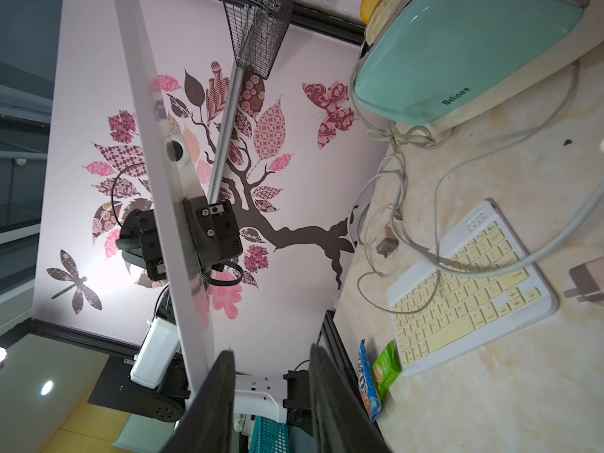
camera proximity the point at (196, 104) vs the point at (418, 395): The point at (418, 395)
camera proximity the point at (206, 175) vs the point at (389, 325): The point at (389, 325)
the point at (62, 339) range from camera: 0.71m
